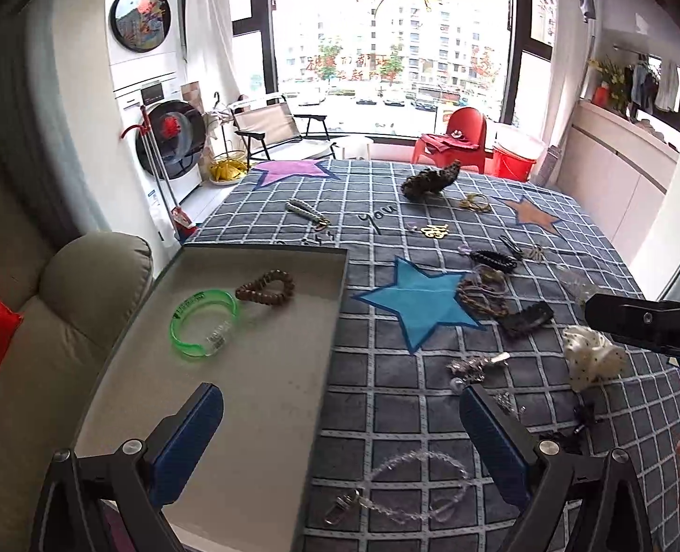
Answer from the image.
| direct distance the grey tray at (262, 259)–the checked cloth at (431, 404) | 230 mm |
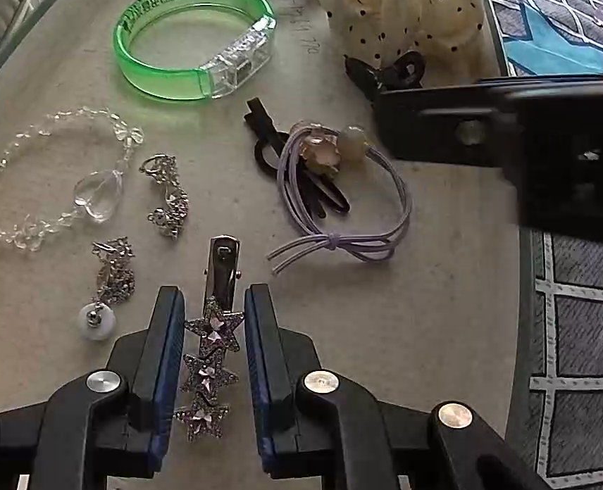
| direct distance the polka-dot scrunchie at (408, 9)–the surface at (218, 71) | 86 mm |
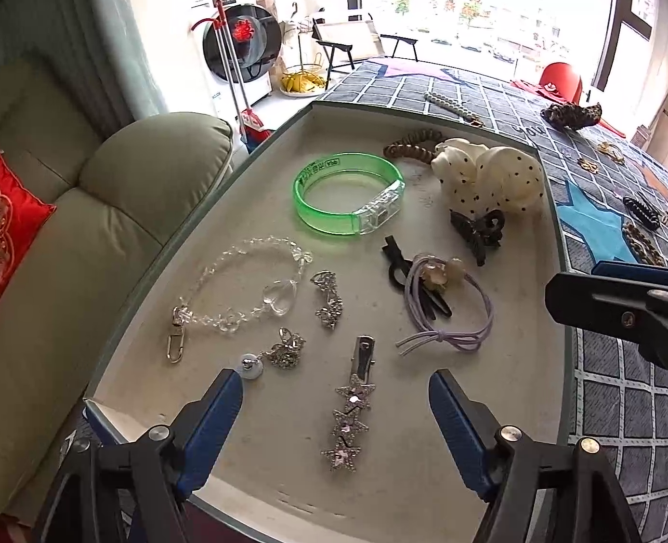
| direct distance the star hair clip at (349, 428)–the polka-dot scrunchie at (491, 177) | 162 mm |
